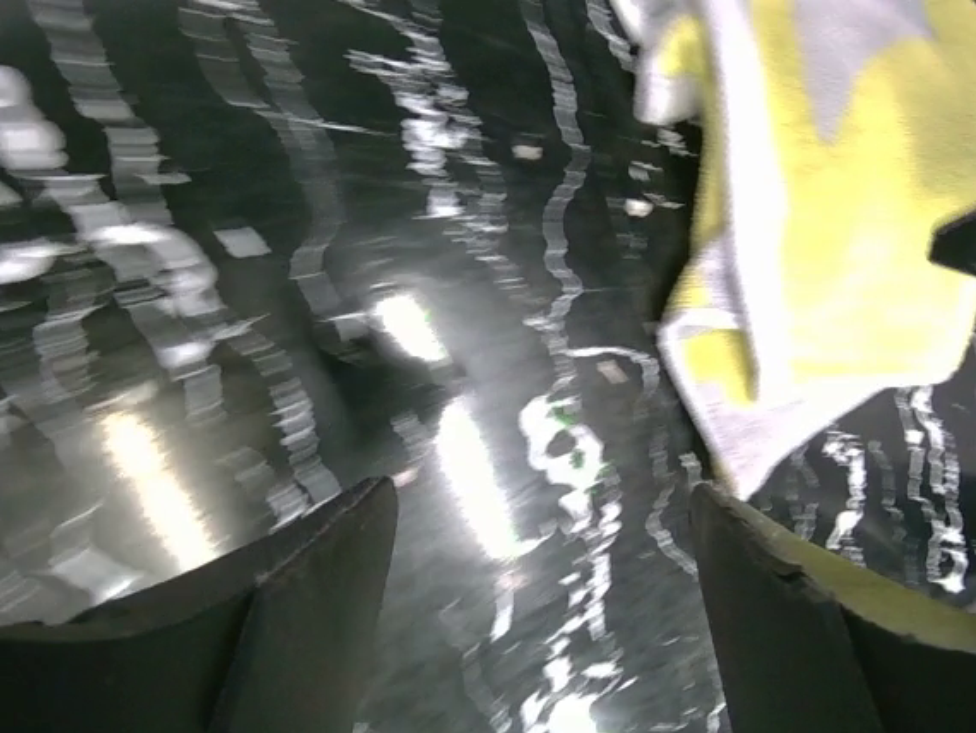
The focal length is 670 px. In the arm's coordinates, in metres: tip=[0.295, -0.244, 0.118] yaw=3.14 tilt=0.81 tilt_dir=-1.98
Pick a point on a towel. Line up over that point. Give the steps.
Towel: at (862, 120)
Spot straight below the gripper: (436, 431)
Gap right in the image ≈ 0.139 m
Gap up in the image ≈ 0.111 m
Image right, in the arm's axes = (cos(yaw), sin(yaw)) = (cos(3.14), sin(3.14)) = (-1.000, 0.002)
Image up, in the arm's axes = (-sin(yaw), cos(yaw)) = (-0.002, -1.000)
Move = gap right × image right + gap up × image up = 0.139 × (-1.000, 0.002) + 0.111 × (-0.002, -1.000) = (-0.139, -0.111) m
Goal = tip + move = (0.295, -0.244) + (-0.139, -0.111) = (0.156, -0.355) m
Length of the move = √((-0.139)² + (-0.111)²) = 0.178 m
Lined up already (within 0.02 m)? 0.178 ≥ 0.02, so no
